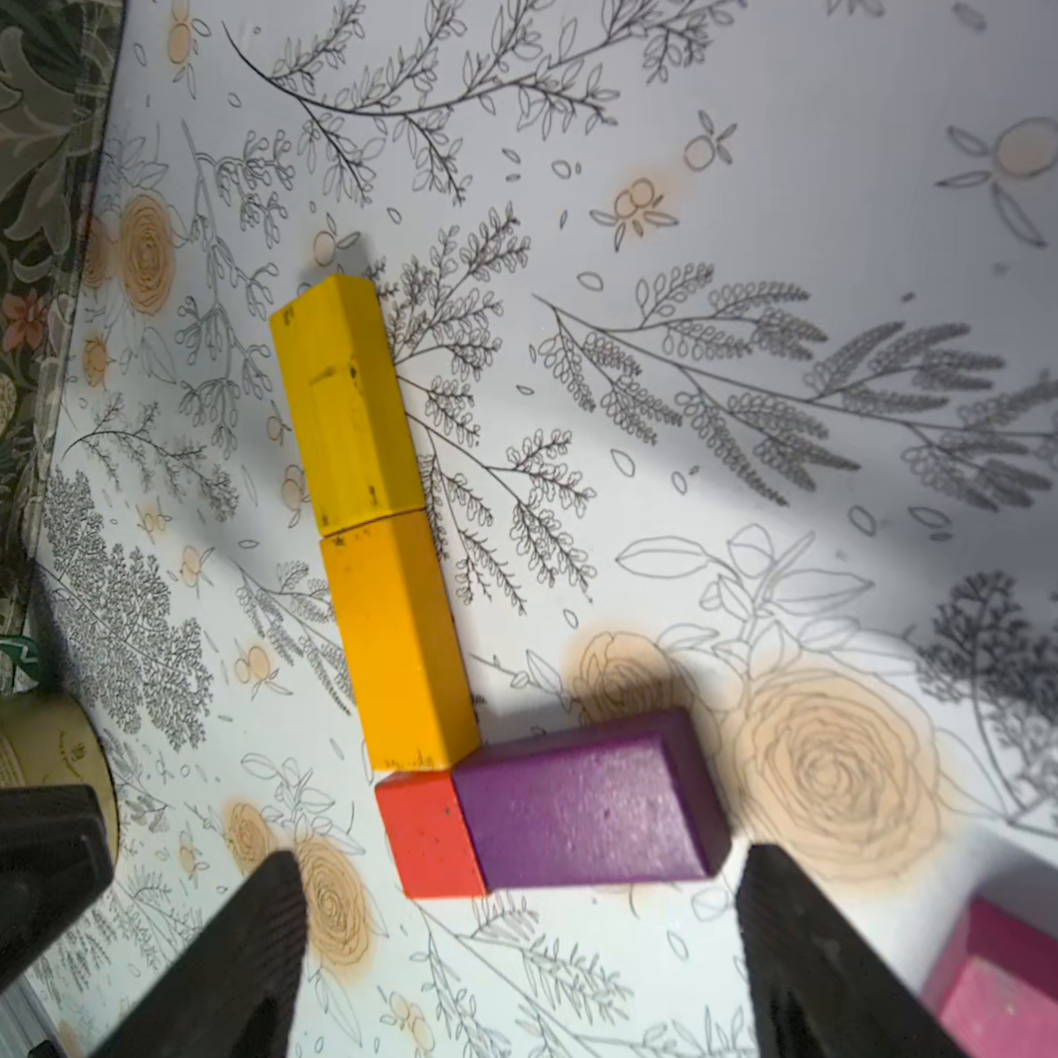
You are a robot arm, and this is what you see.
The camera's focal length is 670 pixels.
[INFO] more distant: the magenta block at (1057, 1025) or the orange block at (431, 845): the orange block
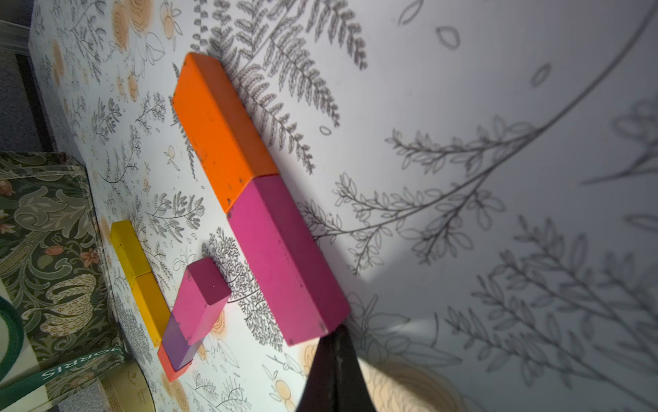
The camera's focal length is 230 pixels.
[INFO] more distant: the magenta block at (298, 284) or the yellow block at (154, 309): the yellow block
